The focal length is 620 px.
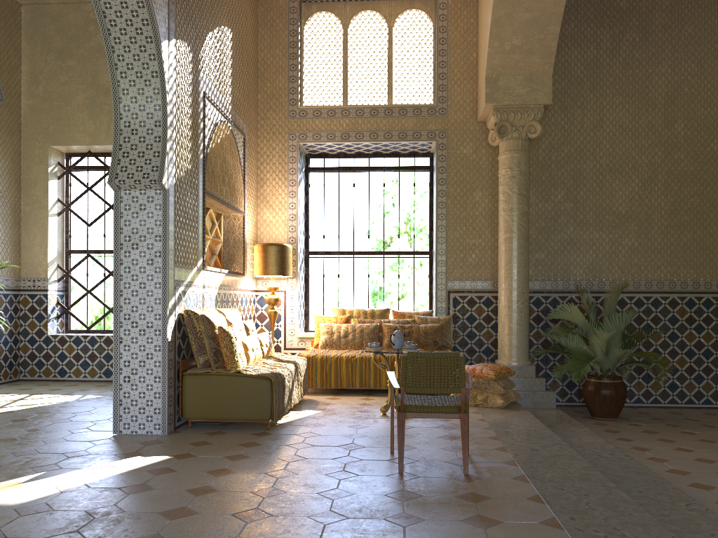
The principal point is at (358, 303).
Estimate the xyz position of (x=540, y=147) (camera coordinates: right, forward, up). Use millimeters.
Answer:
(3644, 12432, 3131)

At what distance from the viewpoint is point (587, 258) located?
12.4 meters

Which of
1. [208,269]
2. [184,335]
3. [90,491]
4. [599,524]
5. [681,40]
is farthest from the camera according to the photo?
[681,40]

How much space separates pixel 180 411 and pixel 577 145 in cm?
914

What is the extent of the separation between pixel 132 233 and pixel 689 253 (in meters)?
10.4

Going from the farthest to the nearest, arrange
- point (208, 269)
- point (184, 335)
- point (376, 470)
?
point (208, 269) → point (184, 335) → point (376, 470)

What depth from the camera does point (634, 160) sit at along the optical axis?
485 inches

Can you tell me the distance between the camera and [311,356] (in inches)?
450

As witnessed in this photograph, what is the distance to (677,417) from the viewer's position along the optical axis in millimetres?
11255

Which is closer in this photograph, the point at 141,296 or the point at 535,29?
the point at 141,296

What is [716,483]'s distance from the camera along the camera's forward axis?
7.15 m

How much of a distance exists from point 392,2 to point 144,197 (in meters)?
7.81

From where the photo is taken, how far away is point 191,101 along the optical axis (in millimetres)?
8754

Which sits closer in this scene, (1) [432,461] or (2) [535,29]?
(1) [432,461]

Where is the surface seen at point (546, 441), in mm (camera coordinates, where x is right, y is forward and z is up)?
(2300, 7615, -1694)

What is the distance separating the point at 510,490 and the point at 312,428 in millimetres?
3384

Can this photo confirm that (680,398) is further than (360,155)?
No

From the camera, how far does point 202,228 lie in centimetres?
929

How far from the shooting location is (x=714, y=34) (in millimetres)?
12211

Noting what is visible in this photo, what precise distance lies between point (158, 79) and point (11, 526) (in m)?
5.41

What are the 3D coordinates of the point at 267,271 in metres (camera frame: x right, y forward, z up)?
(-1.72, 11.64, 0.60)

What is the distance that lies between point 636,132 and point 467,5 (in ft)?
13.9

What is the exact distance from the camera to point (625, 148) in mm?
12321
